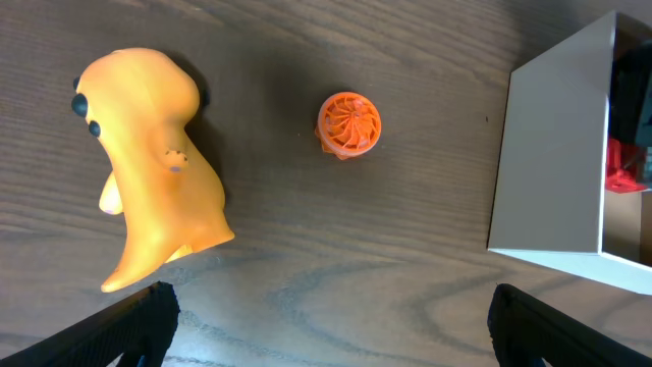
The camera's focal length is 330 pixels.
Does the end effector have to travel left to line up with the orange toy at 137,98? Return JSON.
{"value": true}
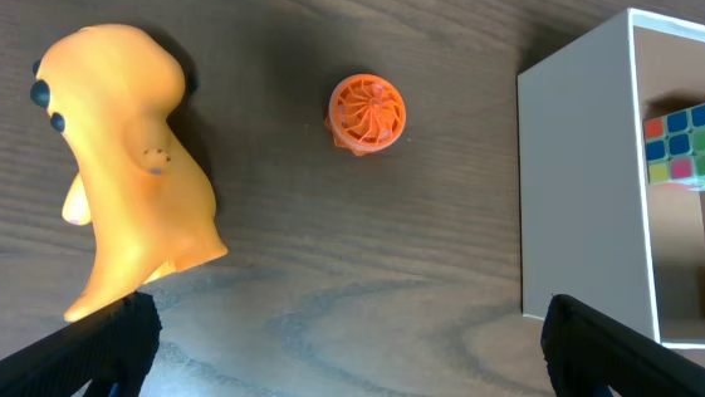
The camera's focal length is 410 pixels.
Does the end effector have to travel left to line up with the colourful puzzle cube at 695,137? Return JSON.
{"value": false}
